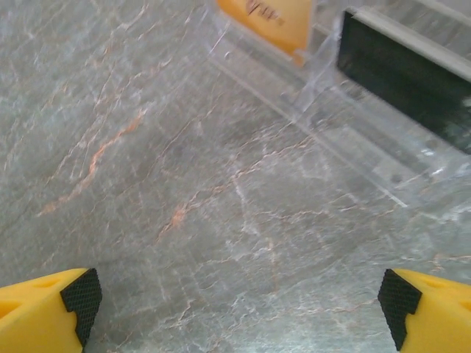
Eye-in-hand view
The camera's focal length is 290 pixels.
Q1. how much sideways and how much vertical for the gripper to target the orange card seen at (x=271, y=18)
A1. right: 2.0 cm, then up: 8.2 cm

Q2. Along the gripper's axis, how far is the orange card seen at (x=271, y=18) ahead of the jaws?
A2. 13.2 cm

